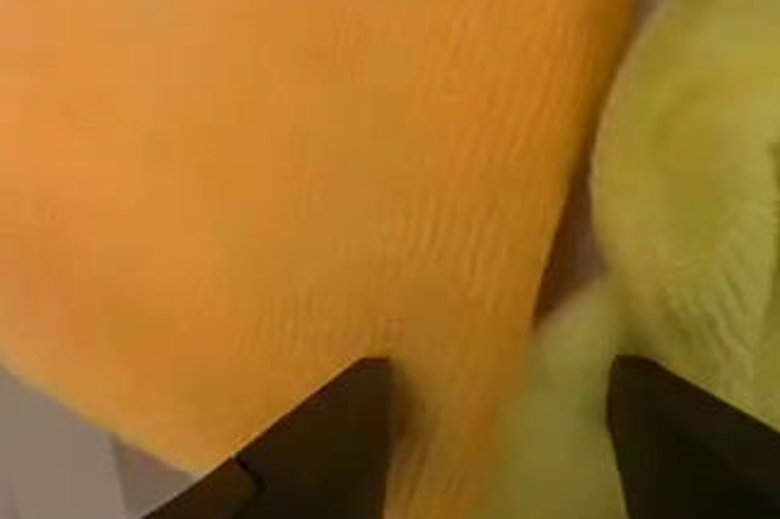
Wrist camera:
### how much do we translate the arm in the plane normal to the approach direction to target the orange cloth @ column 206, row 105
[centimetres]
left: 4.9 and up: 3.3

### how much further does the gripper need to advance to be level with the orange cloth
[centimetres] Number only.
3.6

